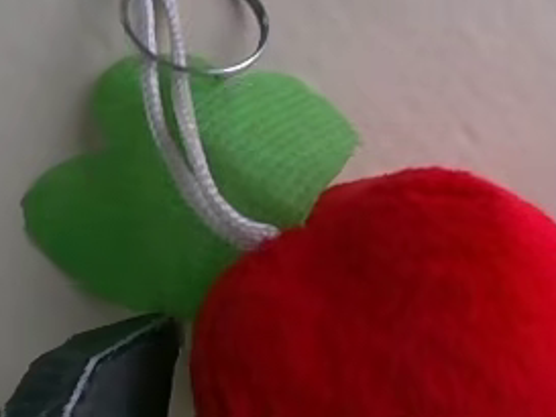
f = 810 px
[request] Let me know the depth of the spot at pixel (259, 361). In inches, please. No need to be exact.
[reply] 4 in
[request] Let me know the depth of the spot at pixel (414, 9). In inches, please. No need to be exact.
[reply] 4 in
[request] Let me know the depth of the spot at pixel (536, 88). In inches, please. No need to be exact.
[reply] 4 in
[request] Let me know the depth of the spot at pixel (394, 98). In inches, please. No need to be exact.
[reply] 4 in
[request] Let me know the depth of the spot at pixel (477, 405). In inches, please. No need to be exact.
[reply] 3 in
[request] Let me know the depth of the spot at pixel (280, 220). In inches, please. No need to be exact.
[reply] 4 in
